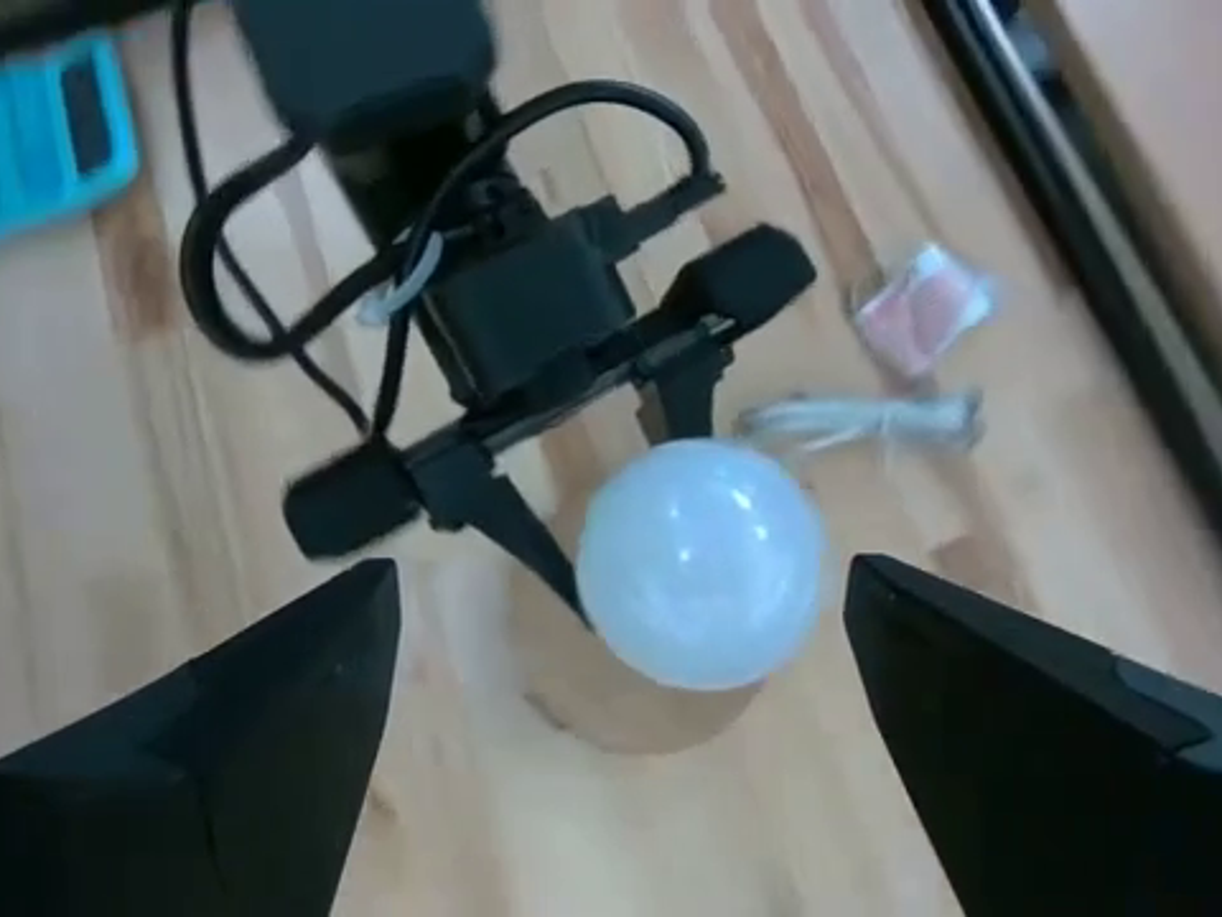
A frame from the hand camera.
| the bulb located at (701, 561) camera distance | 18.2 cm. |
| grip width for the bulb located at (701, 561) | 5.5 cm. |
